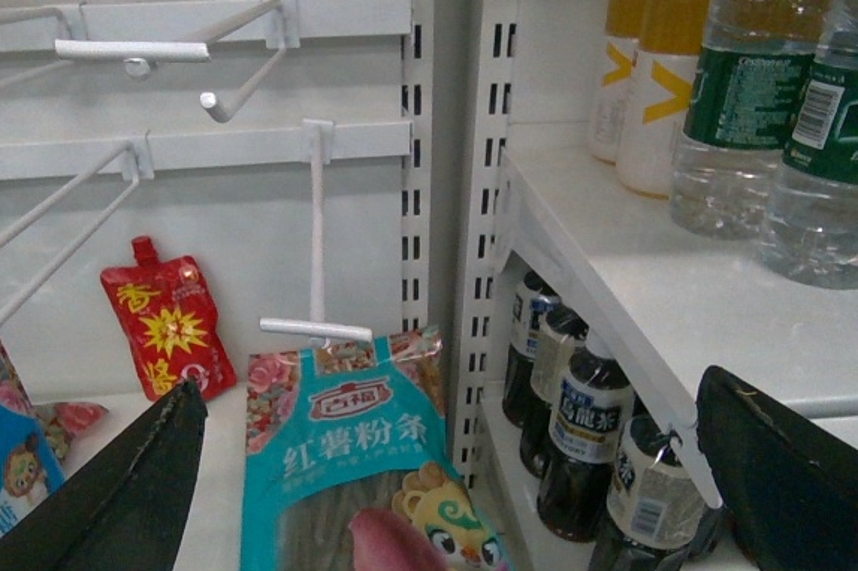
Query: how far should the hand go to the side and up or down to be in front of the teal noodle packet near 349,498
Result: Move 4.0 cm left and 30.2 cm down to align with the teal noodle packet near 349,498.
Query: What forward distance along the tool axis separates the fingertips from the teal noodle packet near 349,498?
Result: That'd be 22.4 cm.
